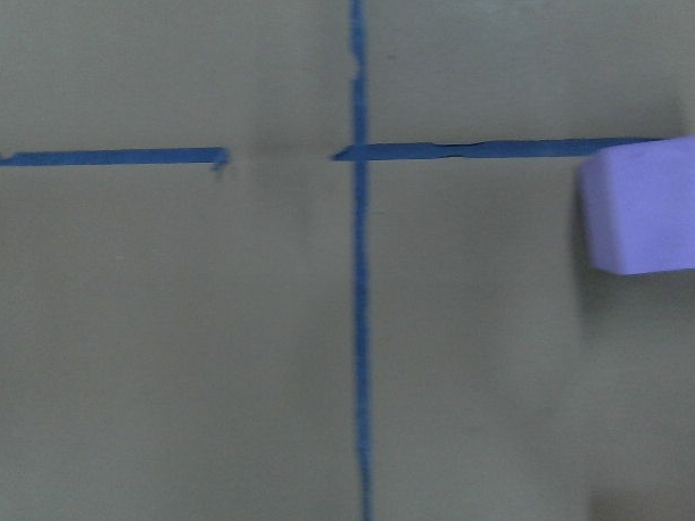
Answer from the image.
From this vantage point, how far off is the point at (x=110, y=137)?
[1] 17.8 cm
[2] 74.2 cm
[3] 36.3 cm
[3] 36.3 cm
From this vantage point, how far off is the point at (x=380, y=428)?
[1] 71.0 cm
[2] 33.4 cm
[2] 33.4 cm
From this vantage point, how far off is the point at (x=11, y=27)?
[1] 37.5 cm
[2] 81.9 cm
[1] 37.5 cm
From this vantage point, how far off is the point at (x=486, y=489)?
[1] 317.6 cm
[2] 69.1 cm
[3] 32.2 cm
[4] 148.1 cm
[3] 32.2 cm
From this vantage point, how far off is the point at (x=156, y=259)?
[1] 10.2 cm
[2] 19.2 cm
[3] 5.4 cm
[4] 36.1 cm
[4] 36.1 cm
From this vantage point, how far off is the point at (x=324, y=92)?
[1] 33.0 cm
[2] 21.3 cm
[1] 33.0 cm
